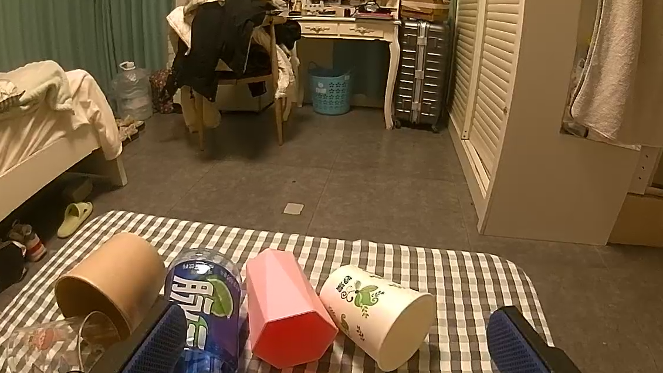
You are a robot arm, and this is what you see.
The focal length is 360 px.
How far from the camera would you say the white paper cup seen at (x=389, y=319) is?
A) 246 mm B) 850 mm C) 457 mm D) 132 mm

A)

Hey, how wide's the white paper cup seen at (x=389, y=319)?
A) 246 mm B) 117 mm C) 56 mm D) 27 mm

C)

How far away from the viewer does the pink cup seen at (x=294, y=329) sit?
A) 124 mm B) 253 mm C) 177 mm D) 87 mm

B)

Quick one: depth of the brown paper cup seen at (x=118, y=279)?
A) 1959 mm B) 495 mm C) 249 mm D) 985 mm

C)

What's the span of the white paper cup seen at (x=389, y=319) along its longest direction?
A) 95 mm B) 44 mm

A)

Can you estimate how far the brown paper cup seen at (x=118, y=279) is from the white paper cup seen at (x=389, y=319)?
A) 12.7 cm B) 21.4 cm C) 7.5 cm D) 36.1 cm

B)

